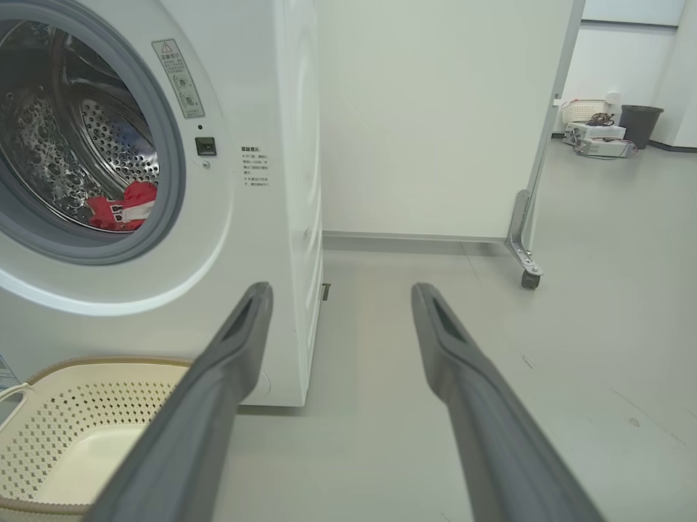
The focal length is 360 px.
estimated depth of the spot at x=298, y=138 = 43.8 cm
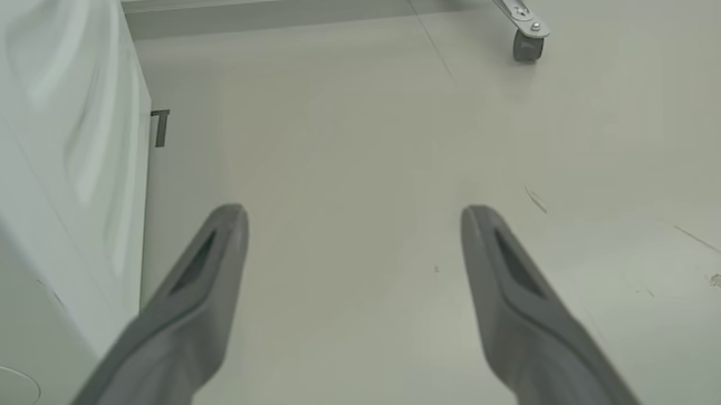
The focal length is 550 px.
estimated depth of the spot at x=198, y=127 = 70.9 cm
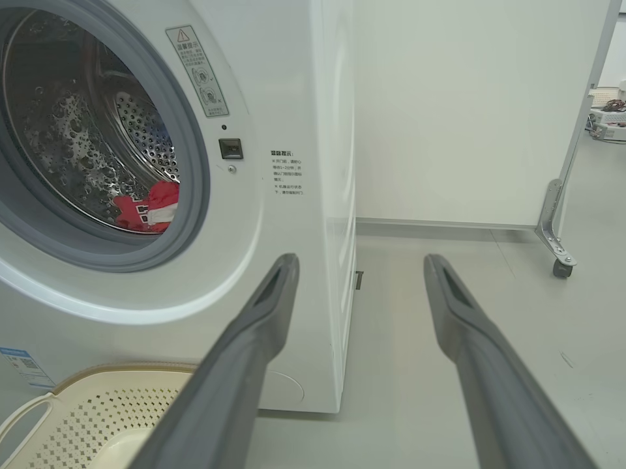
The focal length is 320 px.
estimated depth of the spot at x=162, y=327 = 44.8 cm
